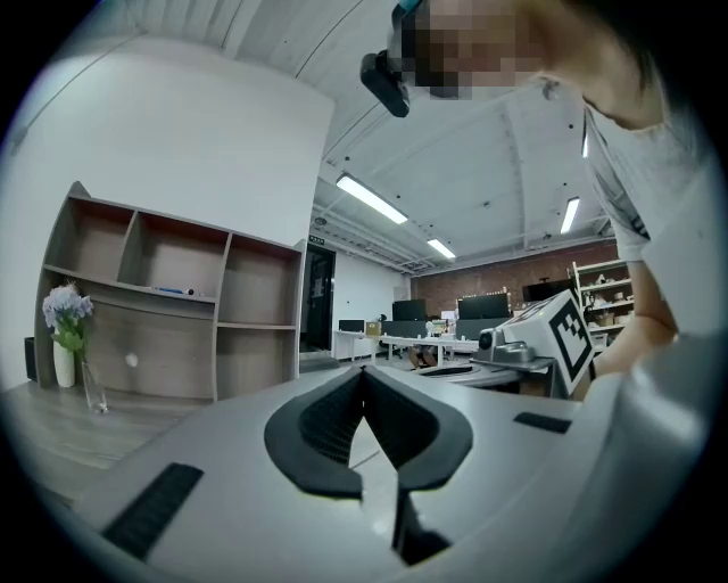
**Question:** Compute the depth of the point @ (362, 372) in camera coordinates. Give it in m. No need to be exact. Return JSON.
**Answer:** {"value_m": 0.1}

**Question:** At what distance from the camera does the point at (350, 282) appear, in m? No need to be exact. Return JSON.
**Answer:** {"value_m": 4.3}

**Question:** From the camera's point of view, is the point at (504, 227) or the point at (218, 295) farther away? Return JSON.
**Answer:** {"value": "point at (504, 227)"}

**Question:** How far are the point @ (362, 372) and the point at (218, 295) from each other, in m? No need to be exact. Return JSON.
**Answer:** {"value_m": 0.5}

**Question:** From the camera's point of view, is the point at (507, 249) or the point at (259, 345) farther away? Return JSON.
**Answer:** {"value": "point at (507, 249)"}

